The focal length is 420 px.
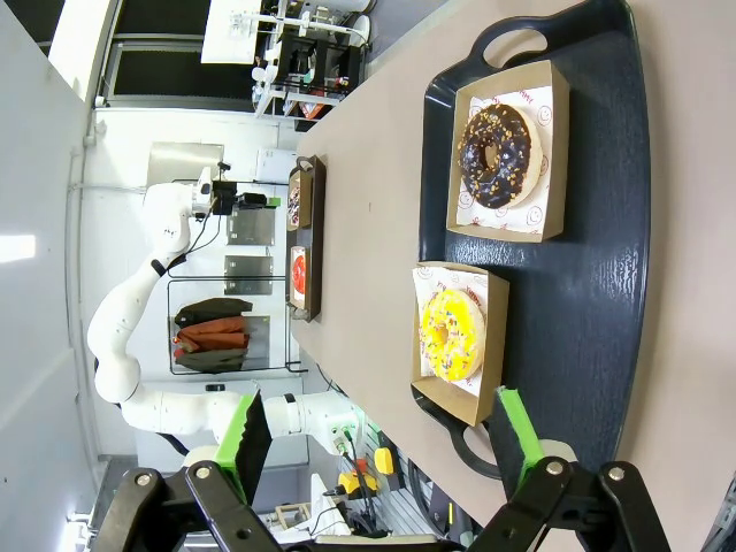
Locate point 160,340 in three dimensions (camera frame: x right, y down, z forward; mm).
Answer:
(-2228, 589, 4057)

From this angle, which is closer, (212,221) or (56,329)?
(56,329)

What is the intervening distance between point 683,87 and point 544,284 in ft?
0.646

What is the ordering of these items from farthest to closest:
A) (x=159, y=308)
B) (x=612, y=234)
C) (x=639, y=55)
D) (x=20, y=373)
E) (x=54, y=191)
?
(x=159, y=308) > (x=54, y=191) > (x=20, y=373) > (x=612, y=234) > (x=639, y=55)

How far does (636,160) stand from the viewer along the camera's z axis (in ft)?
0.791

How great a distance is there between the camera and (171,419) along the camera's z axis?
93.4cm

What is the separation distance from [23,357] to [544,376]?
11.101 ft

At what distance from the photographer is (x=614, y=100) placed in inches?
9.91

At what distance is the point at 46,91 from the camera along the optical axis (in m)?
2.425

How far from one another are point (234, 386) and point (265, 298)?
3.418 feet

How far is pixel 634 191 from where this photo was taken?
246mm

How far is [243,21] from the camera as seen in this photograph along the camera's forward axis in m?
2.727

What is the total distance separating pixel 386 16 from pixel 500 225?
3060mm

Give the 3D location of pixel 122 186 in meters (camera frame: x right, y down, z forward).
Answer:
(-2.603, -1.045, 3.794)

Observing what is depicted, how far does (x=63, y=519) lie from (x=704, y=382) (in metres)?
4.048

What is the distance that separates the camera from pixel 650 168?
8.79 inches

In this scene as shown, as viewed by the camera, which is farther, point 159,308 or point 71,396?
point 159,308

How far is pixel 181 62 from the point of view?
13.106ft

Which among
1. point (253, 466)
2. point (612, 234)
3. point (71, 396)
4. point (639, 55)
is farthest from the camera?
point (71, 396)

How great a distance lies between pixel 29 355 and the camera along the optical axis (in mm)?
2410

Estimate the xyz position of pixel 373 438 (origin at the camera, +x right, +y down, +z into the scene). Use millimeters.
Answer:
(10, 379, 990)

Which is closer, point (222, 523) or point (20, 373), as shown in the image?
point (222, 523)

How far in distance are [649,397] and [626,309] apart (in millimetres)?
65
